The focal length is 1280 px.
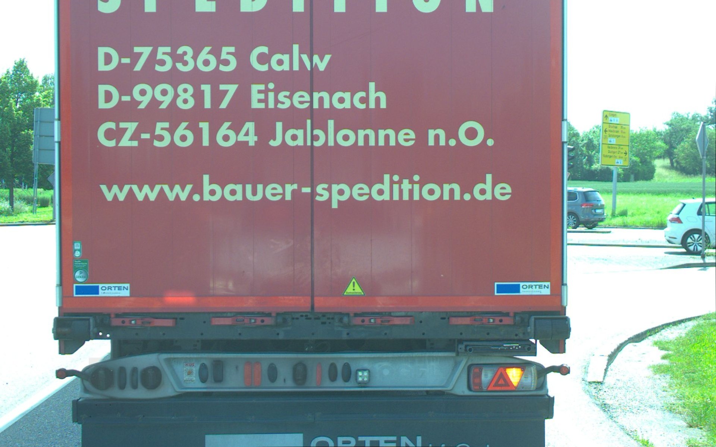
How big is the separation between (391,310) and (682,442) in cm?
310

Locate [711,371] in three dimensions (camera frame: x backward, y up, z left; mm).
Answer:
(-11436, -1362, -3186)

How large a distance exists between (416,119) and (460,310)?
0.99 m

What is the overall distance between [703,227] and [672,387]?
74.7 ft

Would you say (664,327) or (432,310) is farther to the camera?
(664,327)

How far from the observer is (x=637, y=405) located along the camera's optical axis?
9.82 meters

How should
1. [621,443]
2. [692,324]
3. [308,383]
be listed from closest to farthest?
1. [308,383]
2. [621,443]
3. [692,324]

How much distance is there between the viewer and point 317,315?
630 centimetres

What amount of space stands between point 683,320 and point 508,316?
34.1ft

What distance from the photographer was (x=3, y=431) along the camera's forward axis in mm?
8201

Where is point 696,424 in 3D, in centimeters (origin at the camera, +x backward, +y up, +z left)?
(-908, -145, -242)

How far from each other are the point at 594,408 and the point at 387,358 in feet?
5.85

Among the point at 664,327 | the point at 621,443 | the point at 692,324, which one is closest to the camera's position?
the point at 621,443

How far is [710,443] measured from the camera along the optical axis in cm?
843

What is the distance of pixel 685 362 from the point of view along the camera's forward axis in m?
11.9

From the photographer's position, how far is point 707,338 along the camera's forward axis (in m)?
14.4

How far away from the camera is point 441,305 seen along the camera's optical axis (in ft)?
20.9

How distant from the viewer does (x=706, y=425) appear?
8907 millimetres

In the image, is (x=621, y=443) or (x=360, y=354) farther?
(x=360, y=354)

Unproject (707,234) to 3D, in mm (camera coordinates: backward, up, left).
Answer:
(-32776, -405, -9035)

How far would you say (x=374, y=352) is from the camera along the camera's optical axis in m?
8.58

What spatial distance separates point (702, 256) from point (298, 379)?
26.9 meters

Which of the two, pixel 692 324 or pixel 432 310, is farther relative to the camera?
pixel 692 324
